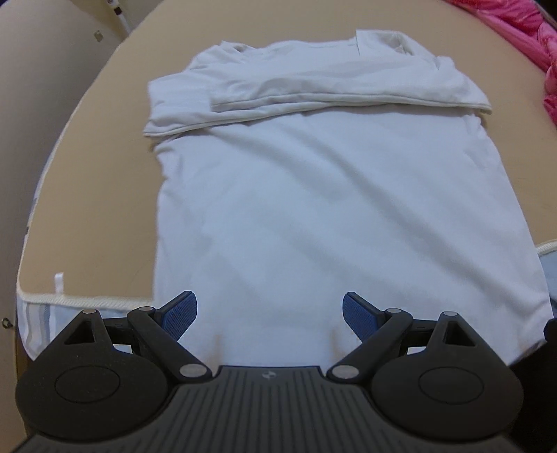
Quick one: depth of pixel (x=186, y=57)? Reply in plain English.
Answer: Around 47.6 cm.
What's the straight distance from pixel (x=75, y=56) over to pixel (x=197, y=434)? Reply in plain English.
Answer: The distance is about 196.7 cm.
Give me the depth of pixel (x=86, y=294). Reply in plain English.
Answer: Maybe 29.4 cm.
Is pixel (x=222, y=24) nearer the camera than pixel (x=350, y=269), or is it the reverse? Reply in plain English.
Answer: Going with pixel (x=350, y=269).
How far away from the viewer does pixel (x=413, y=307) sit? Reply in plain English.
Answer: Roughly 21.5 cm.
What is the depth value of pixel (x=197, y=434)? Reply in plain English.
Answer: It's roughly 4.1 cm from the lens.
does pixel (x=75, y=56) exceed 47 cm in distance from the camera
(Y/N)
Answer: Y
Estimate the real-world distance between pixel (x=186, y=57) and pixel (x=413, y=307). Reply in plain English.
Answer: ~62.7 cm
